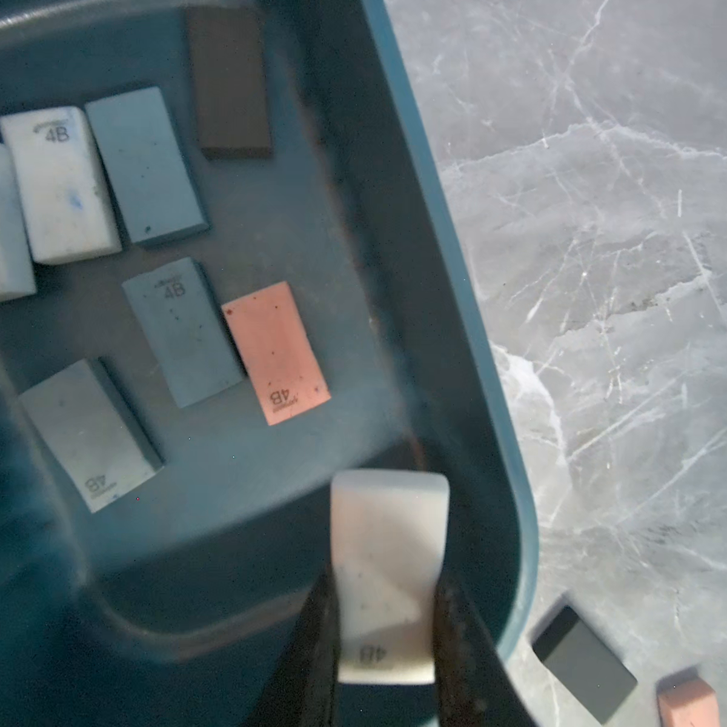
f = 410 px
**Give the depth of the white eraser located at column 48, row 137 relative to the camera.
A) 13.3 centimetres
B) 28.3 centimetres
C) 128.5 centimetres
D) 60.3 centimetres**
A)

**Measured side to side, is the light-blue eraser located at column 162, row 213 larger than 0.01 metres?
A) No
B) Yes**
B)

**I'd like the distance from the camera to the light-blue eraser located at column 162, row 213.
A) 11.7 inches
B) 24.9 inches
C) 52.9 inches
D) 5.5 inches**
D)

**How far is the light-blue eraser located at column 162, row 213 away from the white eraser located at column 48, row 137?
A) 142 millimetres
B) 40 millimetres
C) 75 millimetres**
B)

